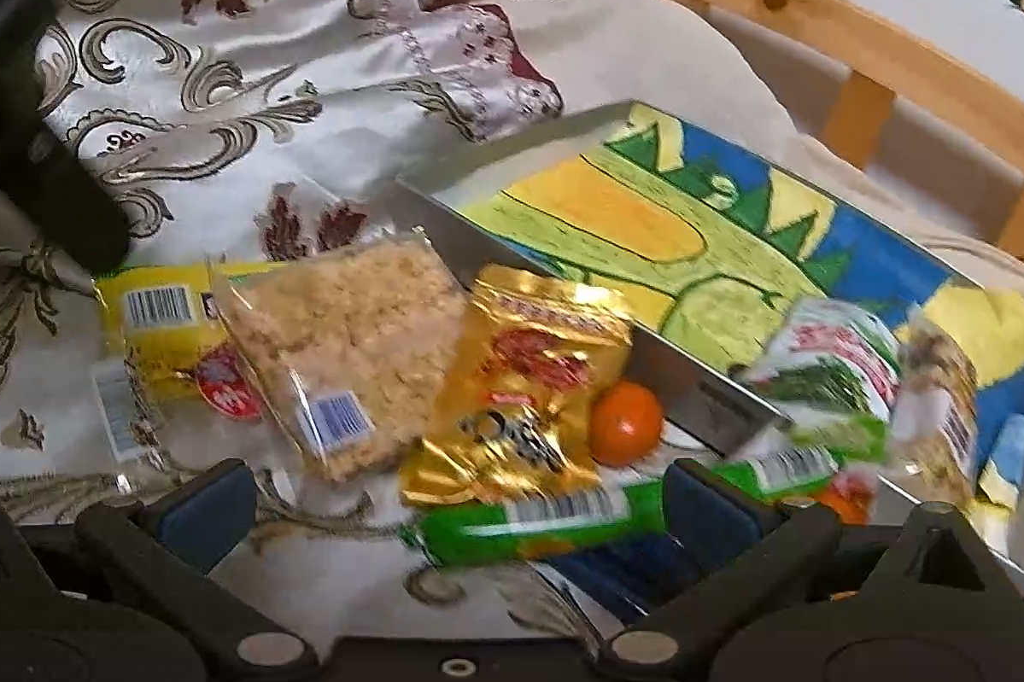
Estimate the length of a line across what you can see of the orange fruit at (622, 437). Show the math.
True span: about 3.3 cm
Opposite edges: (615, 469), (635, 383)
Apparent span = sqrt((635 - 615)^2 + (469 - 383)^2) = 88 px
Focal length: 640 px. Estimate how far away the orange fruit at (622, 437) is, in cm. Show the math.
Depth = focal length * true span / apparent span = 640 * 3.3 / 88 = 24.0 cm
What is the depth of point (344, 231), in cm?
30.8
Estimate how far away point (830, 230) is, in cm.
38.3
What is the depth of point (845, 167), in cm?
43.9
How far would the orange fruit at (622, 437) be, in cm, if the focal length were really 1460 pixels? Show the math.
Depth = focal length * true span / apparent span = 1460 * 3.3 / 88 = 54.8 cm
